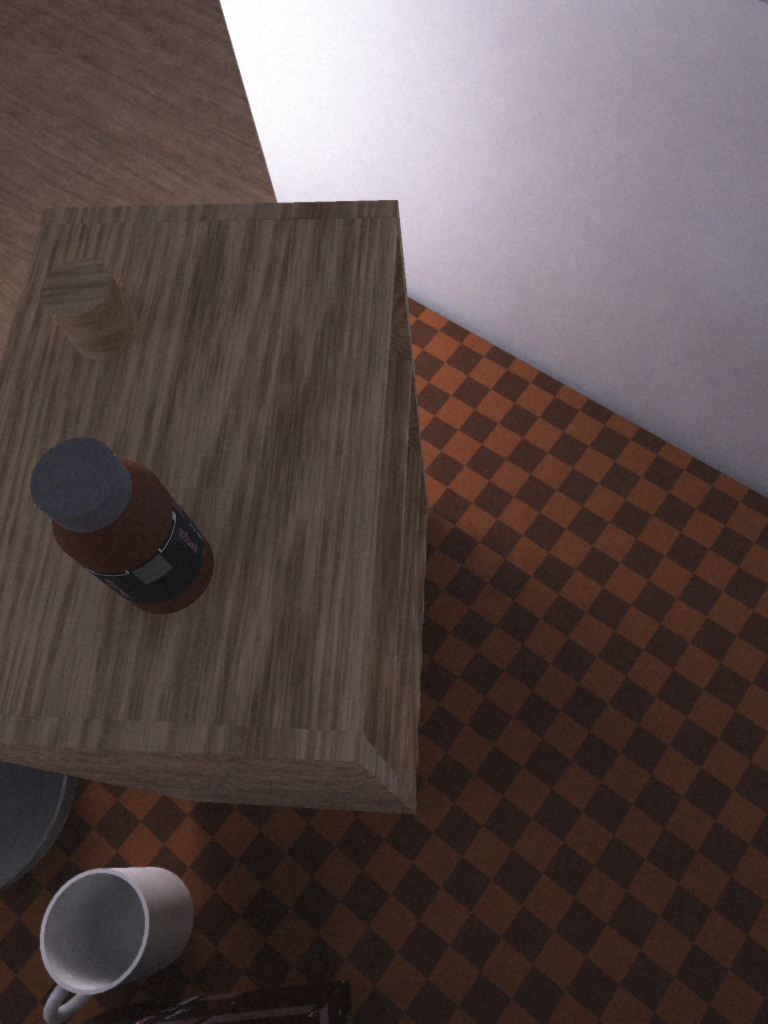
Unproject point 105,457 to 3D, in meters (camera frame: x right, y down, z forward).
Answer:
(-0.094, -0.018, 0.268)

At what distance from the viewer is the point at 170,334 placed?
1.316ft

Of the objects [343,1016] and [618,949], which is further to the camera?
[618,949]

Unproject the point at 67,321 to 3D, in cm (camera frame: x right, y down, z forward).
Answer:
(-14.8, -8.9, 37.0)

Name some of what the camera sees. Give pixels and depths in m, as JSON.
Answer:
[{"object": "mug", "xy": [111, 932], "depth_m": 0.662}]

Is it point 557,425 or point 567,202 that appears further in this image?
point 557,425

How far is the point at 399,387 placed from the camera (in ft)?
1.74

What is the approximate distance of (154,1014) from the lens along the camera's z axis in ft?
1.87

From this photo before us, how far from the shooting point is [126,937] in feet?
2.16

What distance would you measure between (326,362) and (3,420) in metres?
0.16

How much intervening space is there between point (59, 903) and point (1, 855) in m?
0.13

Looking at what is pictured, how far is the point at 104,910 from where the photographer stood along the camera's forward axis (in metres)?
0.67

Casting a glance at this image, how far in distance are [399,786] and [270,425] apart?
0.850 feet

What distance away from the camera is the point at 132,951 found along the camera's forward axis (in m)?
0.66

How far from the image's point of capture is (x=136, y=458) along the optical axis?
374 mm

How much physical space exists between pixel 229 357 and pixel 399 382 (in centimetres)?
16.5

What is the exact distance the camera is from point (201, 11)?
7.228 ft

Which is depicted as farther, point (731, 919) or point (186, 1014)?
point (731, 919)
